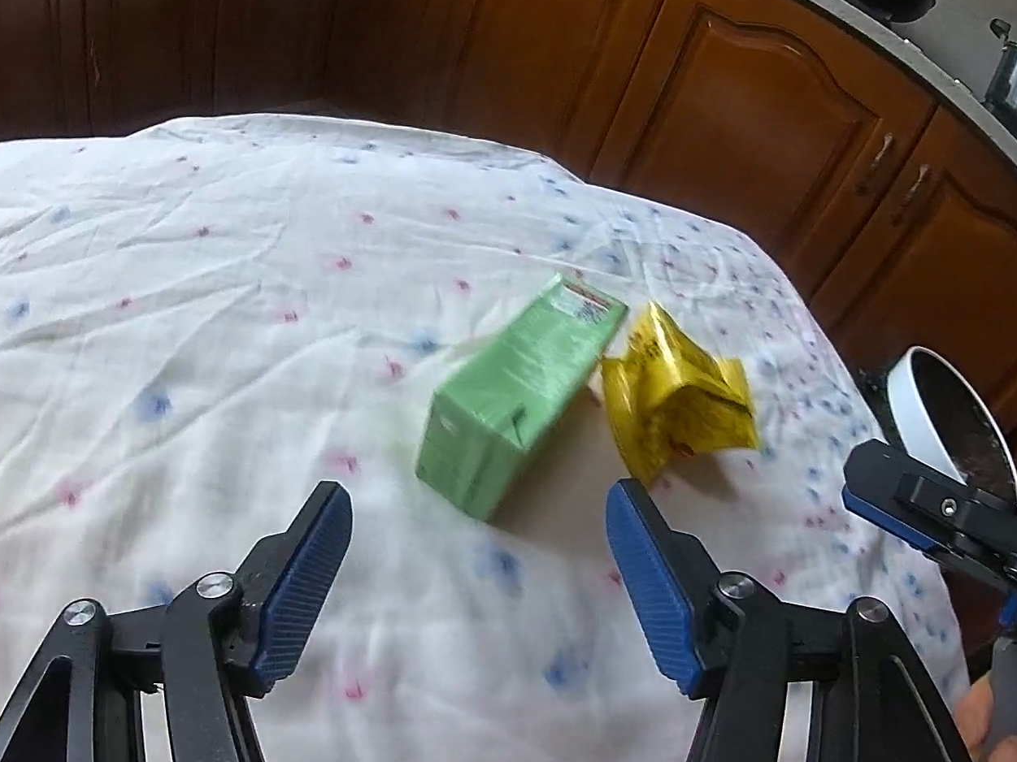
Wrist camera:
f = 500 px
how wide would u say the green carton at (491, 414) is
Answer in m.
About 0.030 m across.
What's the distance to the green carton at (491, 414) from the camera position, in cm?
The depth is 13.5 cm.
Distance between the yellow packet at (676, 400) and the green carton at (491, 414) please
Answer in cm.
~7.5 cm
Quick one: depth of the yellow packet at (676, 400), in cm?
I'd say 16.8 cm.
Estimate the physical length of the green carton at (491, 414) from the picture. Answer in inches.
Somewhere around 3.6 in.
